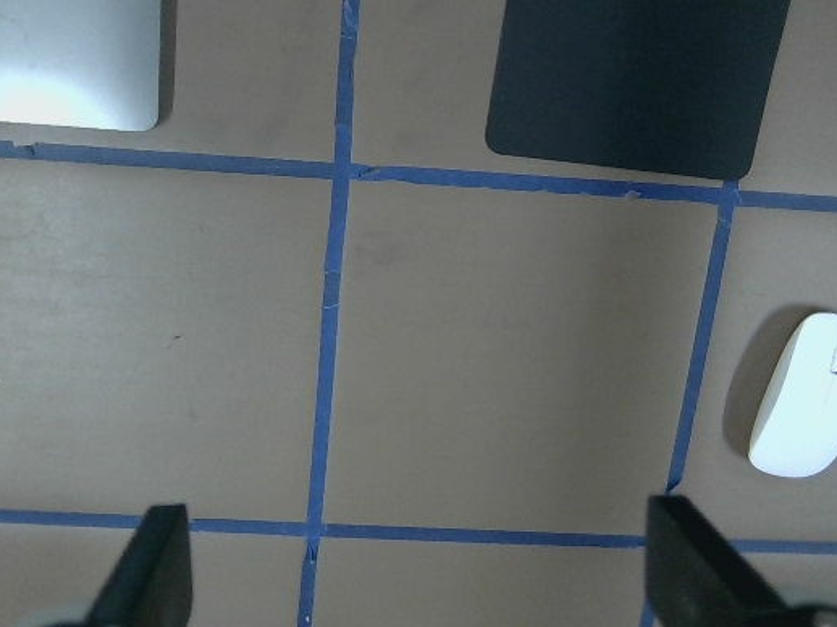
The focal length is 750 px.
Along the approach axis only, how far from the fingertips to the white mouse at column 811, row 408, in centimetres? Round it.
31 centimeters
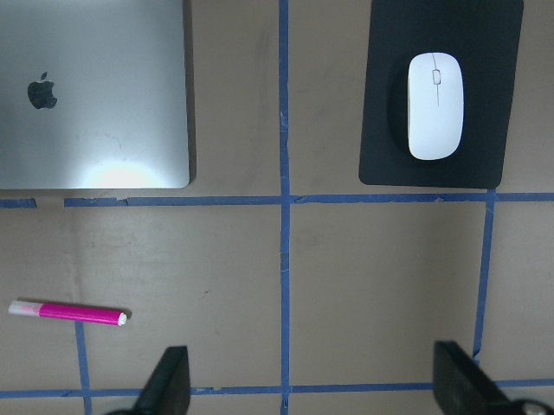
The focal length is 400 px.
Along the approach axis only, how far from the fingertips to the magenta pen at column 74, row 313, in centimetres? Round it.
30 centimeters
